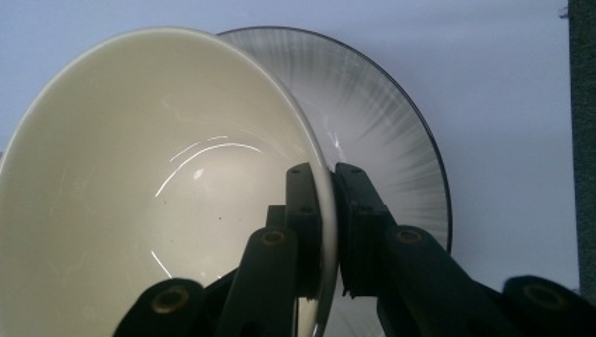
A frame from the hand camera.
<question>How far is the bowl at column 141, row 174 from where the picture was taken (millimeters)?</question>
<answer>149</answer>
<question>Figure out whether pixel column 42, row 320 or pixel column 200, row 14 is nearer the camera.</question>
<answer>pixel column 42, row 320</answer>
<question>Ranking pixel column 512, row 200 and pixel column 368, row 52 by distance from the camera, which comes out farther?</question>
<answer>pixel column 368, row 52</answer>
